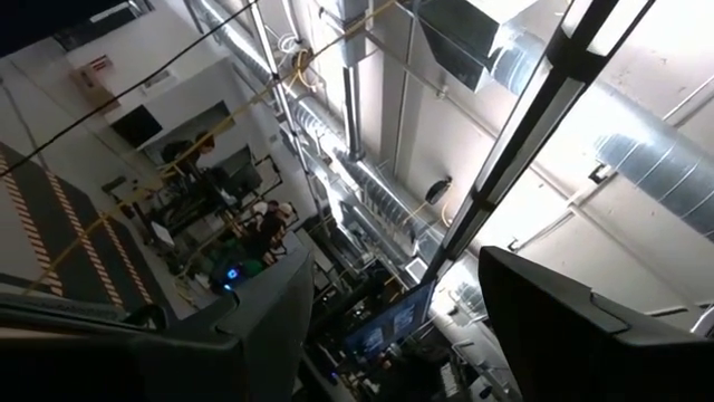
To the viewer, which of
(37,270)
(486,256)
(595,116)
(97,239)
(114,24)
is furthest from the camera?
(114,24)

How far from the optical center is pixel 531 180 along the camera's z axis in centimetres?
312.8

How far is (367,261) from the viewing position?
18.444 feet

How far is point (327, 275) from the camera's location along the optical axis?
17.333 ft

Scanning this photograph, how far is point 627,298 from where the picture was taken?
3164 mm

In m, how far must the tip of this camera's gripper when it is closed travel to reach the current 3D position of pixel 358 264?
5.536

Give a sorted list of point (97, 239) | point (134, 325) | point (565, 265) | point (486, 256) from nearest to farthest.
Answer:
point (486, 256)
point (134, 325)
point (97, 239)
point (565, 265)

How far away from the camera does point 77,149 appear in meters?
3.980

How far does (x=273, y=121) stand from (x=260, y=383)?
5716 millimetres

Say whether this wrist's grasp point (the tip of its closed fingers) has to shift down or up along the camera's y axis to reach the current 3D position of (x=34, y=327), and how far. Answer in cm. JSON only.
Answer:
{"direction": "down", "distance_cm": 13.4}

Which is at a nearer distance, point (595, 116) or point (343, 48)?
point (595, 116)

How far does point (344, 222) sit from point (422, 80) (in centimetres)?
281.6

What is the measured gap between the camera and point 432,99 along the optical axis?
3.569 meters

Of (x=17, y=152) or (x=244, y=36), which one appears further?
(x=244, y=36)

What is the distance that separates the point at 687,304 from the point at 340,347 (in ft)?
9.306

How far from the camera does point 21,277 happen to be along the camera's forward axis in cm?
199.3

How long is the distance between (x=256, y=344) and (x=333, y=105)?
16.987 feet

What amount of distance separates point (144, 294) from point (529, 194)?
11.802ft

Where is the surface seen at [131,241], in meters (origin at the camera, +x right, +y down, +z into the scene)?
(-2.436, 0.391, 3.818)

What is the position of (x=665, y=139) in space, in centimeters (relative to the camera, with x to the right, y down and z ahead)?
(142.1, -30.6, 166.1)

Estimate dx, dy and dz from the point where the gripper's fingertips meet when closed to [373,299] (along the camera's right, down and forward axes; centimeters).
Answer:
(4.6, 38.5, 143.2)

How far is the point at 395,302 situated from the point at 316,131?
420.3cm

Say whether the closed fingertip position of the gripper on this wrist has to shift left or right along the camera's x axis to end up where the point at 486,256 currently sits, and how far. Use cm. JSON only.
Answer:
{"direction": "right", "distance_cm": 2.4}

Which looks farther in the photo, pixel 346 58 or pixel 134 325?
pixel 346 58

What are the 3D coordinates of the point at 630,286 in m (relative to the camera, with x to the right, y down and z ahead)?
(2.299, 0.691, 3.033)

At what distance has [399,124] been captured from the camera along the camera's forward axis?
4.268 metres

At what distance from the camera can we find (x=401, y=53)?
353.5 cm
